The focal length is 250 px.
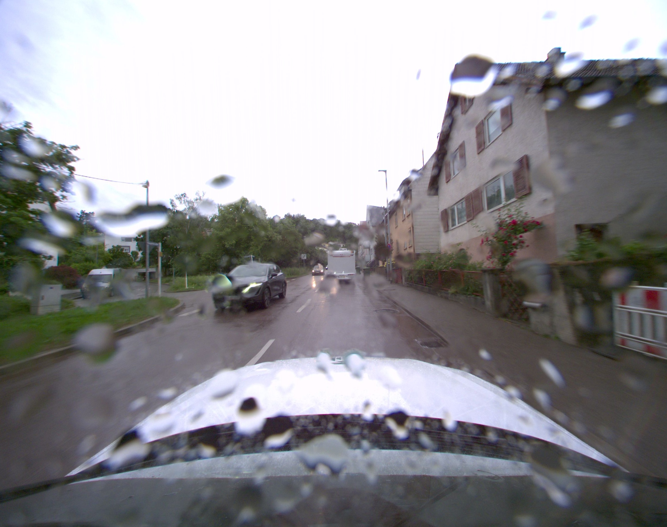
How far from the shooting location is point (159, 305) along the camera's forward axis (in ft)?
28.1

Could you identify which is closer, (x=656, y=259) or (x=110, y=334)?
(x=656, y=259)

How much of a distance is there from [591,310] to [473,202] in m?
8.28

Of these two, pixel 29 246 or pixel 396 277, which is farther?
pixel 396 277

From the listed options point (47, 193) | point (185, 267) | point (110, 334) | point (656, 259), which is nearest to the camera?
point (656, 259)

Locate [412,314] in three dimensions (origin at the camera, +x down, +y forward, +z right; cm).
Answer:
(148, 714, 213)

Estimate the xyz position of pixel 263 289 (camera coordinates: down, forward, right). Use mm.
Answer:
(956, 8953, -2667)

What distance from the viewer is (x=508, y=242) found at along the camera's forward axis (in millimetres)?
7106

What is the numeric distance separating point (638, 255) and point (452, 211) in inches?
446

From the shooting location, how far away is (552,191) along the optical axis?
7.31 m

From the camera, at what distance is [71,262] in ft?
117

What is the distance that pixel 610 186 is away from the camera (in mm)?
7299

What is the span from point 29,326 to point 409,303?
9.79 meters

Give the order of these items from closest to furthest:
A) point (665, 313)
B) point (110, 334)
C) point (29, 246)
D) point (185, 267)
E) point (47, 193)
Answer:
point (665, 313) → point (110, 334) → point (29, 246) → point (47, 193) → point (185, 267)

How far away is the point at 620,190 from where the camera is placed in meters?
7.26

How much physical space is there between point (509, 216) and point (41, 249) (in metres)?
18.9

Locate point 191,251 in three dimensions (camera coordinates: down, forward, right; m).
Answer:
(-1.86, 44.50, -26.17)

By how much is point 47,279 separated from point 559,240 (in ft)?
123

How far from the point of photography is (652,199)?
7.24 meters

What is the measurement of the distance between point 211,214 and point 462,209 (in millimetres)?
42657

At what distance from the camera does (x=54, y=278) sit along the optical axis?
23.8 meters

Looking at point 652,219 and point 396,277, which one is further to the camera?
point 396,277

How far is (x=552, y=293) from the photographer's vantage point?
450cm
